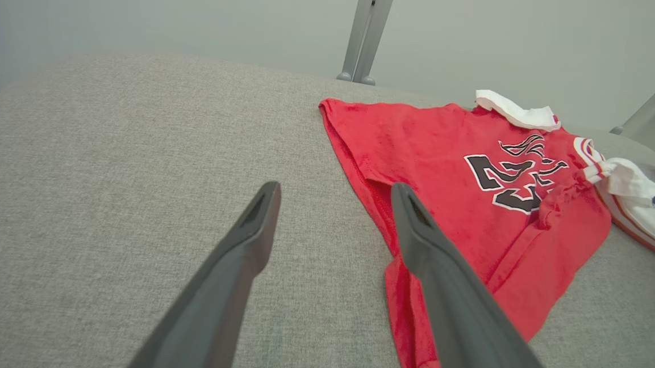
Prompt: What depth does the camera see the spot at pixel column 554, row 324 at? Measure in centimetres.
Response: Around 20.1 cm

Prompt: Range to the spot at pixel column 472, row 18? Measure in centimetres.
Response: Around 64.1 cm

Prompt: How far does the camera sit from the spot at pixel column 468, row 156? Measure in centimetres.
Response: Around 30.3 cm

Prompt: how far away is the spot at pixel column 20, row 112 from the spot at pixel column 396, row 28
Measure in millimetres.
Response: Around 678 mm

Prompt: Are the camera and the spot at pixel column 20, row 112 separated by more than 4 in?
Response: Yes

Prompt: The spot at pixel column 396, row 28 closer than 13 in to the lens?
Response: No

